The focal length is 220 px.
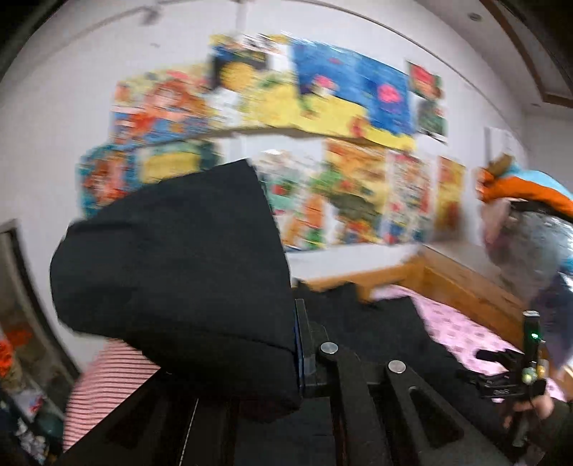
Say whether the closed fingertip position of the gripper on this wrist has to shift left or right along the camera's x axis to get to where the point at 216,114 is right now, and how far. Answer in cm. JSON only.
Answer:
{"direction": "left", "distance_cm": 17.7}

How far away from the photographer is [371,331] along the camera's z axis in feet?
1.535

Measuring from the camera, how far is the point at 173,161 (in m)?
0.513

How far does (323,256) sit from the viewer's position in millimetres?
733

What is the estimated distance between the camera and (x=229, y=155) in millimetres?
551

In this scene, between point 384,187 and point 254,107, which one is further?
point 384,187

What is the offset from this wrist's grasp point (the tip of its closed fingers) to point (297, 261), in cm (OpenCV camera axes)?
(4.7, 0.2, 58.3)

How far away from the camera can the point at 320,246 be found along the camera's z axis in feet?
2.352

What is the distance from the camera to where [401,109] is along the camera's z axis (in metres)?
0.610

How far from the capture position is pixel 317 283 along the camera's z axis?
0.752 metres

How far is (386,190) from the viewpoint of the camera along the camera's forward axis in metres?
0.709

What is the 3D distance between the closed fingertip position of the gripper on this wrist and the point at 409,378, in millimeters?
86

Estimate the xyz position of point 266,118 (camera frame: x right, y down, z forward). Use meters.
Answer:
(-0.044, -0.357, 0.525)

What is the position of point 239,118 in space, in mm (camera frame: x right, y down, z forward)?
(-117, -347, 505)

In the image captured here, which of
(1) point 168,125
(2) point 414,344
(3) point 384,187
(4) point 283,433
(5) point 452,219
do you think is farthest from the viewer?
(5) point 452,219

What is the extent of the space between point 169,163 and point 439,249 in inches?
40.95

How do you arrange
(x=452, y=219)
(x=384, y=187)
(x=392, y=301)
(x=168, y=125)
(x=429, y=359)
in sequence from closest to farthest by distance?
(x=429, y=359)
(x=168, y=125)
(x=392, y=301)
(x=384, y=187)
(x=452, y=219)

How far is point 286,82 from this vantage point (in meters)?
0.501

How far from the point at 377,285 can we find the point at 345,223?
0.266 m

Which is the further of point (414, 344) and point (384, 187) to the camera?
point (384, 187)

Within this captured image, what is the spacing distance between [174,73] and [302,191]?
534 millimetres

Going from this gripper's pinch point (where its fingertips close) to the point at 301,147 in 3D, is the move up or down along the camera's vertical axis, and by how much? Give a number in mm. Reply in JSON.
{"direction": "up", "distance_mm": 330}

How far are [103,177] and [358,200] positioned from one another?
810 mm

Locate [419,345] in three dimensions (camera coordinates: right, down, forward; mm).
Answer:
(311, 219, 402)

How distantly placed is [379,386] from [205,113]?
633 millimetres

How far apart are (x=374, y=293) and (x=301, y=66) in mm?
814

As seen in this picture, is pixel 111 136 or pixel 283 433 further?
pixel 111 136
